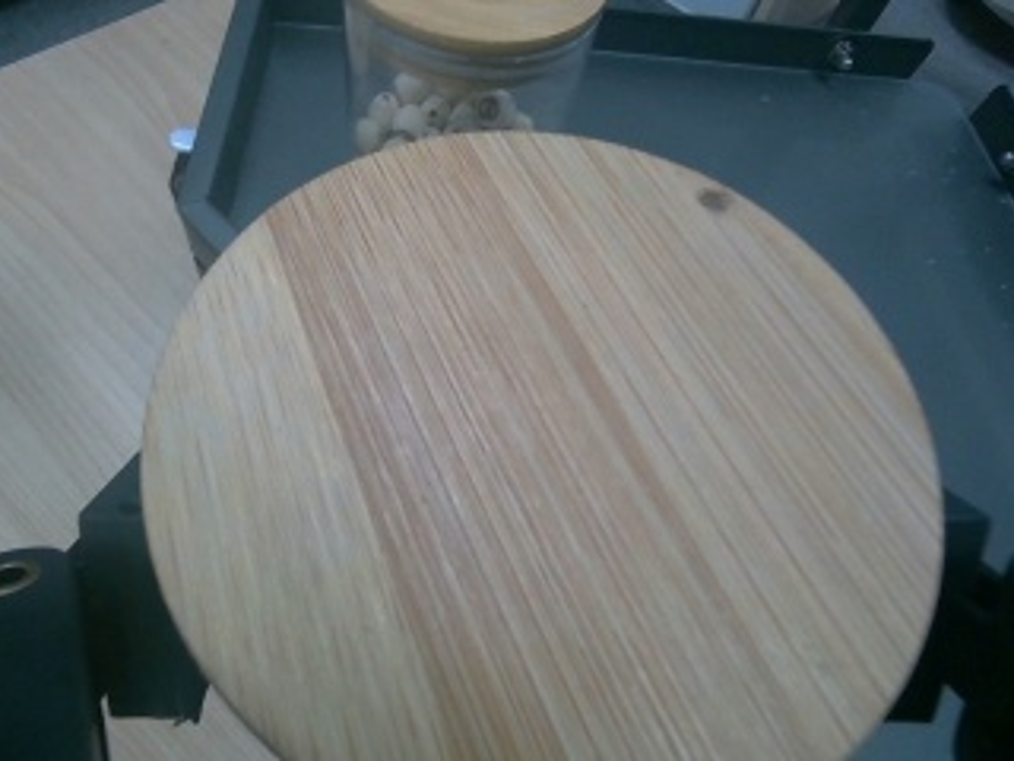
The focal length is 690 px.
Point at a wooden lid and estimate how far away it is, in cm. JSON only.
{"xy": [540, 483], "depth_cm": 6.4}
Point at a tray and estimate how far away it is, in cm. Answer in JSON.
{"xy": [838, 141], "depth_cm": 26.3}
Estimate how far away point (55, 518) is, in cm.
28.1
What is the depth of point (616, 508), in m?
0.063
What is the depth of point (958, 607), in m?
0.072
